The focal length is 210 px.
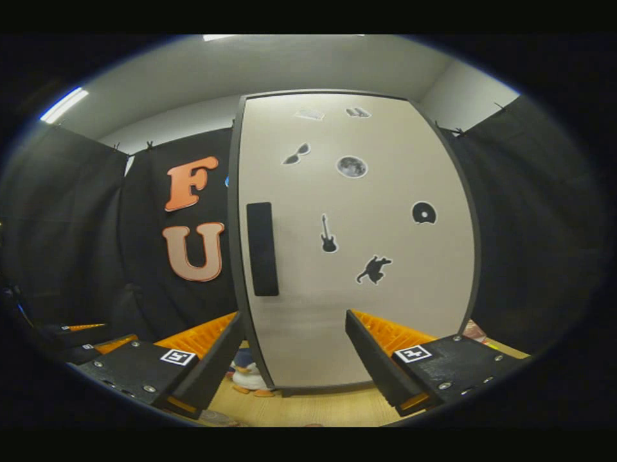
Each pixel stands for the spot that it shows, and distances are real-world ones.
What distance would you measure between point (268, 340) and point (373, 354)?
19.9 cm

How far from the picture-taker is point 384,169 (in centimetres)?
29.4

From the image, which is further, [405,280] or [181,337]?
[405,280]

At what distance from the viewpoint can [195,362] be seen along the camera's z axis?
0.215ft

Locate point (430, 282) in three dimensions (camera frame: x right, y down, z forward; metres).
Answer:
(0.187, 0.085, 0.262)

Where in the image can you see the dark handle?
[262, 249]

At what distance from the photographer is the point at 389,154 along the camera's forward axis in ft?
0.99

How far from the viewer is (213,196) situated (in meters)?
0.76

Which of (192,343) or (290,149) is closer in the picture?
(192,343)

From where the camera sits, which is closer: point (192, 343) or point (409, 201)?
point (192, 343)

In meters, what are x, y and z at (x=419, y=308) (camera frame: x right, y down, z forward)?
(0.169, 0.130, 0.255)

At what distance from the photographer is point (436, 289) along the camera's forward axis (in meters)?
0.26

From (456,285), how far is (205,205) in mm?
851

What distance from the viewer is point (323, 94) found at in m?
0.34

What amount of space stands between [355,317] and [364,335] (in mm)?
26

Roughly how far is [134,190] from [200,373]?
1.11 m

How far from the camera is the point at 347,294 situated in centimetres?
25.5

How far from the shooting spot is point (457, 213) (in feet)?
0.92
